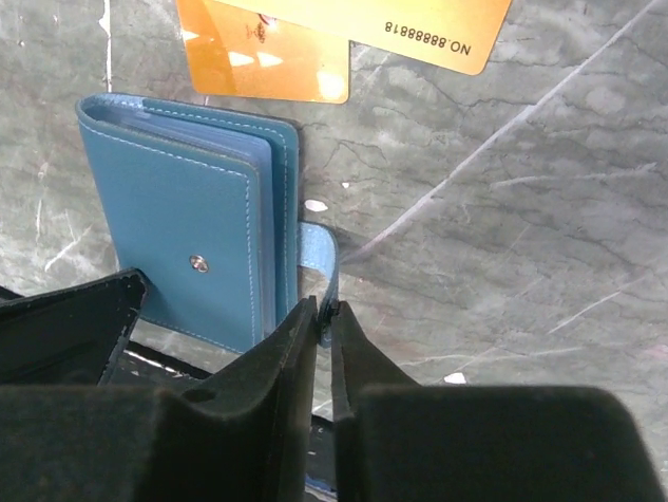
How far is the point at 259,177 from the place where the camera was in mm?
144

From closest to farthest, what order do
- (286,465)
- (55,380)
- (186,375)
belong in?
(286,465)
(55,380)
(186,375)

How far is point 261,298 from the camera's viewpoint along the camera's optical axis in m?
0.180

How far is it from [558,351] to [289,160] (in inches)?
5.25

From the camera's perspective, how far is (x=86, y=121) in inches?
5.94

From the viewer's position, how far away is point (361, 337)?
106 mm

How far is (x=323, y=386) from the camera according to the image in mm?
78

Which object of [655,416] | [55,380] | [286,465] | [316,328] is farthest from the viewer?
[655,416]

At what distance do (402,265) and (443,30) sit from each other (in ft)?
0.283

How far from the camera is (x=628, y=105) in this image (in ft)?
0.416

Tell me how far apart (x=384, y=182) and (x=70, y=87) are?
0.121 metres

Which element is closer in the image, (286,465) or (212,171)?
(286,465)

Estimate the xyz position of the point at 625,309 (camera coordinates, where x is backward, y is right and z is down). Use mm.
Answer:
(-167, 108, 21)

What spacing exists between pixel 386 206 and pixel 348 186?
16 millimetres

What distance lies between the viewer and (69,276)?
0.238 meters

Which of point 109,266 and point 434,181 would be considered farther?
point 109,266

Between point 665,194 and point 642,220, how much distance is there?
10 millimetres

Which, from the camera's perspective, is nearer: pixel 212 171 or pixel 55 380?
pixel 212 171

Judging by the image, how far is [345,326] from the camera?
11.3 cm

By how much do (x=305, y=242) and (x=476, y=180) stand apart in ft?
0.228

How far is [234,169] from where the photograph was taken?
143 millimetres

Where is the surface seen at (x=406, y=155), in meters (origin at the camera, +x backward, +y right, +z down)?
(-0.152, 0.024, -0.032)

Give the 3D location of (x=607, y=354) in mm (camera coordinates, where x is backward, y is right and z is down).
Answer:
(-182, 110, 42)
